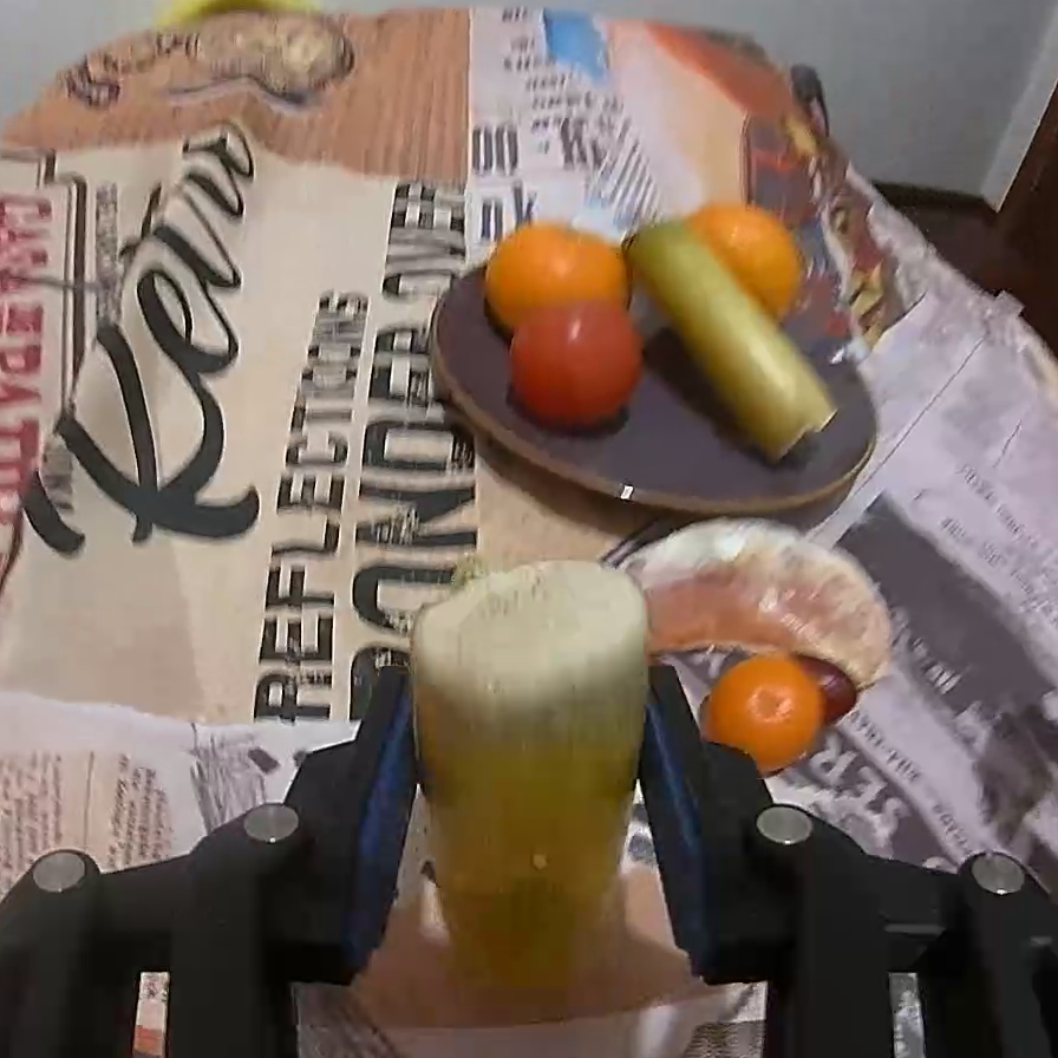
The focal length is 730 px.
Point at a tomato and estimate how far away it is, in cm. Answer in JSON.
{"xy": [573, 356], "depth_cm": 25.2}
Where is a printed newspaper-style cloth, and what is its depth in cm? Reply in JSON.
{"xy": [80, 526], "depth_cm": 21.5}
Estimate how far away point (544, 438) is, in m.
0.27
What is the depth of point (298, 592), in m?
0.22
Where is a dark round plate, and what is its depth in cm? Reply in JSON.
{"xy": [671, 451], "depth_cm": 27.8}
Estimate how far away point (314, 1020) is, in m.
0.14
